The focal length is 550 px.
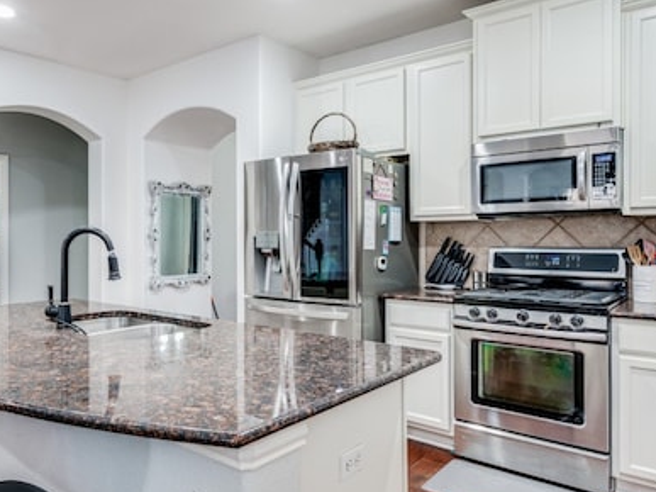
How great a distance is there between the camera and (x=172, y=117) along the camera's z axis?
4.59 metres

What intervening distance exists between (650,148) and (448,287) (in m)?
1.41

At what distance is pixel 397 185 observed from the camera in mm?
3631

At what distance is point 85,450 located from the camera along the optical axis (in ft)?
4.38

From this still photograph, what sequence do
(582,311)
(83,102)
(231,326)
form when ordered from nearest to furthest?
(231,326) < (582,311) < (83,102)

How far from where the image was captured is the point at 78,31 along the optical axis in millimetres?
3722

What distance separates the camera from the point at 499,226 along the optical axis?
362cm

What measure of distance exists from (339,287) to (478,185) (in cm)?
101

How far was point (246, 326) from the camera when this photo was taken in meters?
2.24

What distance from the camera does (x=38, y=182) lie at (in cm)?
570

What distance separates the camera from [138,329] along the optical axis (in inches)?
93.4

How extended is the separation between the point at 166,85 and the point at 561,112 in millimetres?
3055

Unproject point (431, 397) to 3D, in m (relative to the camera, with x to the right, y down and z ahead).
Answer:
(0.60, 0.89, 3.30)

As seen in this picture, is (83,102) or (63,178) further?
(63,178)

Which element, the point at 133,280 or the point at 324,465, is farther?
the point at 133,280

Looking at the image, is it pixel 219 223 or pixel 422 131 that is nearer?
pixel 422 131

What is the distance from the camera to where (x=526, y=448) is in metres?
2.95

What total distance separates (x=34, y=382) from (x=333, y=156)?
2341mm

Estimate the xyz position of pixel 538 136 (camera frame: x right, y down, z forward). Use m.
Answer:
(1.12, -0.59, 3.08)

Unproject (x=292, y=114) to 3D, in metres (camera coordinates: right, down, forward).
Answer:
(-0.28, -0.99, 4.16)

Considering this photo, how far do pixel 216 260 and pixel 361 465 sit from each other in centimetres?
461

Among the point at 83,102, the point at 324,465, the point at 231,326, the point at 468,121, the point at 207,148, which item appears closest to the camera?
the point at 324,465

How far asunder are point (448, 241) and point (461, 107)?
35.4 inches
